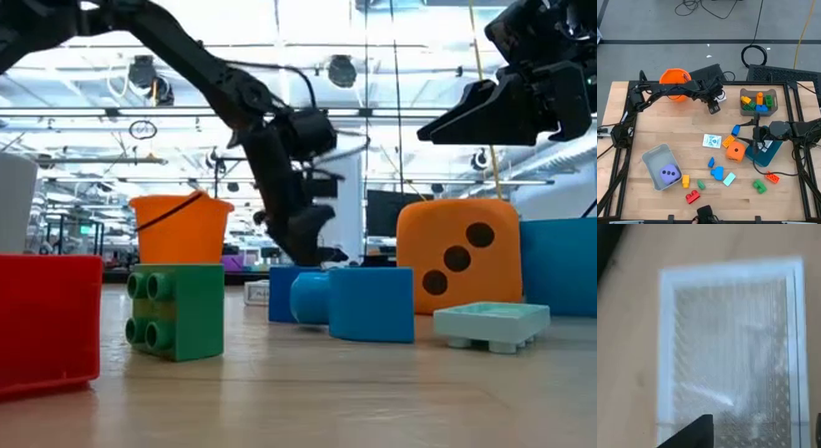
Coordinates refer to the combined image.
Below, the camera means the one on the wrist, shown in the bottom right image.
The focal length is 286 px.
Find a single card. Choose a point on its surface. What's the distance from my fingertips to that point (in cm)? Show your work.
Where the fingertips would meet: at (762, 423), depth ≈ 11.0 cm
Single card: at (732, 363), depth ≈ 13.3 cm
Ahead = object depth - fingertip depth = 13.3 - 11.0 = 2.3 cm
Right of the fingertips ≈ -1.2 cm
Down from the fingertips ≈ -2.4 cm
Distance = sqrt(ahead^2 + right^2 + down^2) = sqrt(2.3^2 + (-1.2)^2 + (-2.4)^2) = 3.5 cm
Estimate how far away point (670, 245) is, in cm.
15.1
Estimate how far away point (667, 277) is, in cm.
14.8
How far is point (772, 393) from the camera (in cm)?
12.8
